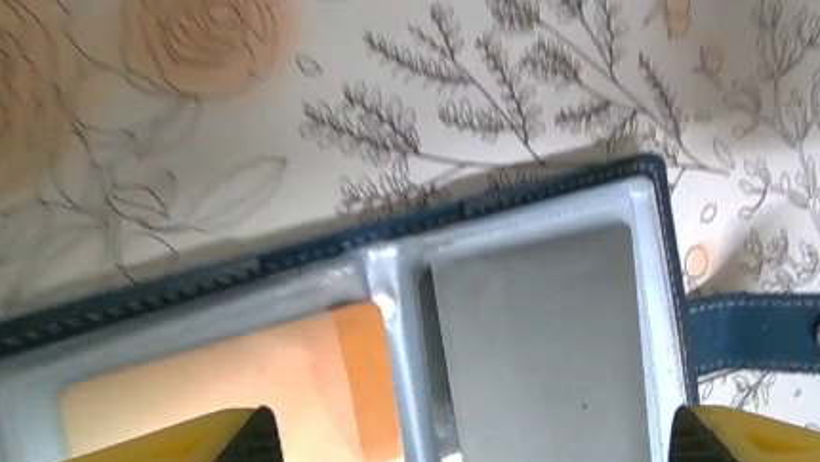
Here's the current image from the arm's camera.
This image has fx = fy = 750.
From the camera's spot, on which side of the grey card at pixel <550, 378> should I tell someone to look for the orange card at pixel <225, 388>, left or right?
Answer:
left
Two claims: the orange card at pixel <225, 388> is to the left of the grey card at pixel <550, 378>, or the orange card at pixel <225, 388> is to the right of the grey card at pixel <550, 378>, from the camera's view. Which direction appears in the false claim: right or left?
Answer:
right
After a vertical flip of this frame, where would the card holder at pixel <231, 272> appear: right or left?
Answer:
left
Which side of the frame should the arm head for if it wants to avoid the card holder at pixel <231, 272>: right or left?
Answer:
right
